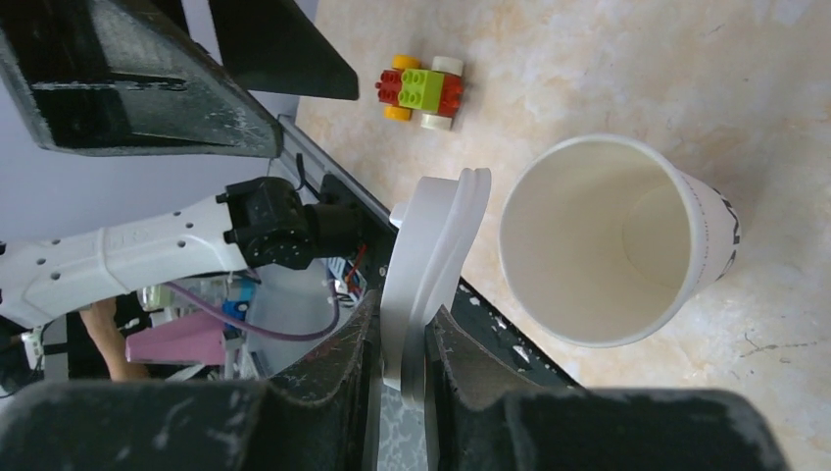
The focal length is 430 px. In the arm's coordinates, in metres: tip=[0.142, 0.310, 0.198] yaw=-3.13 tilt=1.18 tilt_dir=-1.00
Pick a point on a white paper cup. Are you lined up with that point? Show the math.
White paper cup: at (621, 233)
Going straight down, the gripper lands at: (572, 283)
Gap right in the picture: about -0.010 m (measured in the arm's xy plane; from this camera angle, the point appears right of the landing spot)
Gap up in the picture: about 0.028 m
Picture right, in the arm's axes = (cos(yaw), sin(yaw)) = (cos(-3.13), sin(-3.13)) = (-1.000, -0.012)
Picture up, in the arm's axes = (-sin(yaw), cos(yaw)) = (0.012, -1.000)
Move = gap right * picture right + gap up * picture up = -0.010 * (-1.000, -0.012) + 0.028 * (0.012, -1.000) = (0.010, -0.028) m
Goal = tip + move = (0.142, 0.310) + (0.010, -0.028) = (0.152, 0.282) m
Distance to move = sqrt(0.010^2 + (-0.028)^2) = 0.030 m
Lined up (within 0.02 m)? 0.030 >= 0.02, so no
